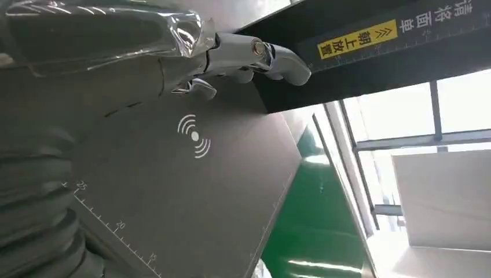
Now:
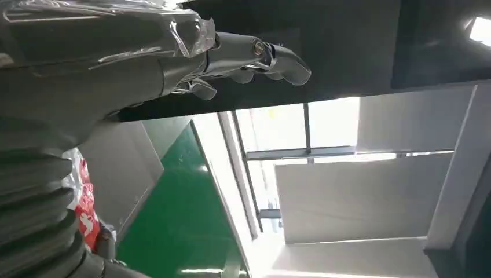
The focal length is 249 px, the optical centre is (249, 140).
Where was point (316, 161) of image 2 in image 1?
[450, 149]
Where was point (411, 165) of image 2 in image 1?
out of view
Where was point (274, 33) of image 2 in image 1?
out of view
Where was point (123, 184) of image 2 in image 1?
[271, 175]
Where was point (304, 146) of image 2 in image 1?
[432, 132]
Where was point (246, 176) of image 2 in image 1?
[357, 168]
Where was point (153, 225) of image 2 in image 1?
[293, 214]
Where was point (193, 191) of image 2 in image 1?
[320, 183]
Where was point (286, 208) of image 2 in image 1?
[409, 204]
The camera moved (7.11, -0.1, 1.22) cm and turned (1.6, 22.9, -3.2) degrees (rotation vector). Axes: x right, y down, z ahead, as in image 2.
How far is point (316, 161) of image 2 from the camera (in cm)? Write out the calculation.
Match in image 1: (450, 149)
Lens distortion: small
Without the rotation = (450, 149) rotated by (-1.6, -22.9, 3.2) degrees = (320, 160)
Parallax in x = 320 - 316 = 4 px, too small to triangulate
Depth by eye ~ 298.8 cm
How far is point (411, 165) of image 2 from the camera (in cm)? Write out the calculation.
Match in image 1: out of view, so can't triangulate
Depth by eye ~ 268.4 cm
